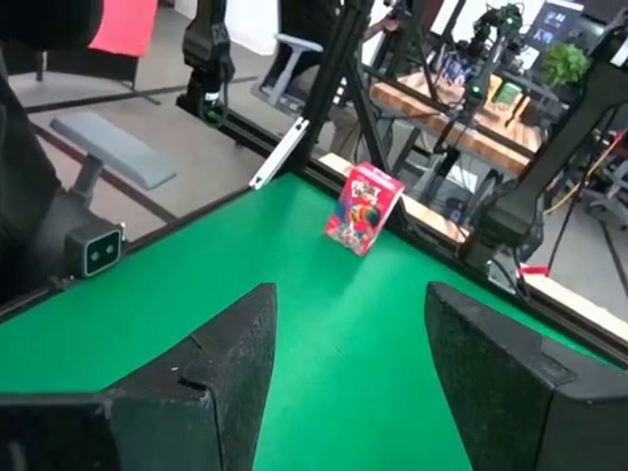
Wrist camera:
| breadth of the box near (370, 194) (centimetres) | 7.5 |
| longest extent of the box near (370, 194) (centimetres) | 12.6 |
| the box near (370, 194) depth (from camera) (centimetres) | 61.7 |
